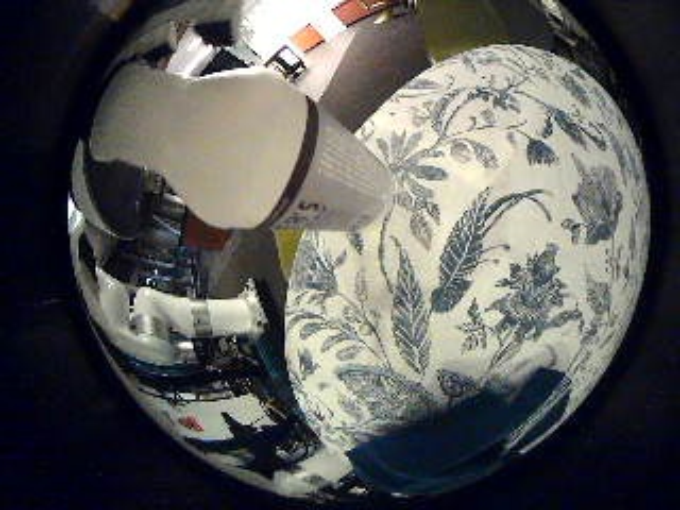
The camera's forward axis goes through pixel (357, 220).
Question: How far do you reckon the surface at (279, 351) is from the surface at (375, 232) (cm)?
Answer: It comes to 37.0 centimetres.

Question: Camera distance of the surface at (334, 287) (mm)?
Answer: Around 164 millimetres.

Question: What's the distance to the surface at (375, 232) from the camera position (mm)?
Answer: Around 157 millimetres.

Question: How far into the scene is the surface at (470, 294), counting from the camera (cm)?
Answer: Maybe 10.2 centimetres.

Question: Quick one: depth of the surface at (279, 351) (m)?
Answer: Depth: 0.263 metres.

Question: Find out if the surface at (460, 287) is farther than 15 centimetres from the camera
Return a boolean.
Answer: false

